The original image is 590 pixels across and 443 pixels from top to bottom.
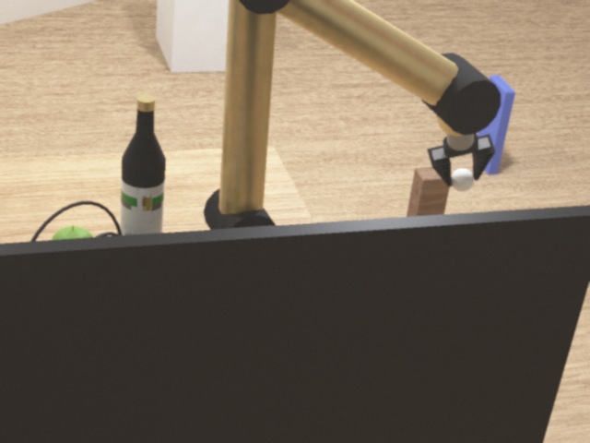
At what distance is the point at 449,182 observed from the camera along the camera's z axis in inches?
81.84

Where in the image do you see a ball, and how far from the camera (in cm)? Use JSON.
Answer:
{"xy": [462, 180], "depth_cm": 208.0}

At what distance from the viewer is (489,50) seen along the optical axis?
5000 millimetres

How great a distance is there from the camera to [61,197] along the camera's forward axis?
2173mm

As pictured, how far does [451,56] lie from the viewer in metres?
1.86

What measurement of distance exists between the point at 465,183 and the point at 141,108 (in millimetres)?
607

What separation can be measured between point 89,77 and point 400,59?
2.77 metres

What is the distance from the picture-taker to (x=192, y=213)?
7.129 feet

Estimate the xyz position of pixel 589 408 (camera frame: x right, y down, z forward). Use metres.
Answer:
(0.771, 0.489, 2.990)

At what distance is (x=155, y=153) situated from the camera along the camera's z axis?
6.322ft

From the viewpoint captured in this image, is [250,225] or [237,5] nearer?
[237,5]

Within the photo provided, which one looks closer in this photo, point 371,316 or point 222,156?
point 371,316

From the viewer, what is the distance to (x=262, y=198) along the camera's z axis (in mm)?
1910

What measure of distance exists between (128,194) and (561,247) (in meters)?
0.93

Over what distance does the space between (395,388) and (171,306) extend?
295 mm

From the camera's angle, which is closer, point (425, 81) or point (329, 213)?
point (425, 81)

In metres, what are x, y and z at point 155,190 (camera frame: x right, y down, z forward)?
(-0.239, -0.053, 1.953)

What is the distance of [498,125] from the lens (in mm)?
3922
